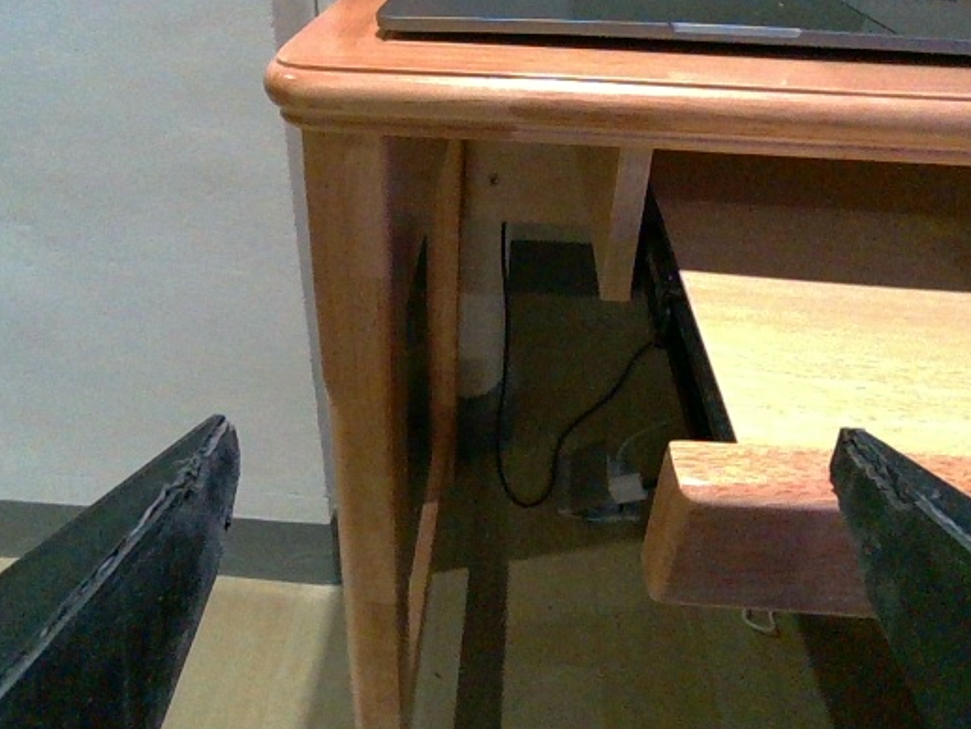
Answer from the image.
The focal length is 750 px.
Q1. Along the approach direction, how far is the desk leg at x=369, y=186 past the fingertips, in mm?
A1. The gripper's remaining advance to be level with the desk leg at x=369, y=186 is 223 mm.

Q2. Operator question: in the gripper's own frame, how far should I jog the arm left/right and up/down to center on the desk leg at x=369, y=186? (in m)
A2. In the gripper frame, pointing the fingers straight at the desk leg at x=369, y=186 calls for a shift of 0.050 m to the left and 0.052 m down.

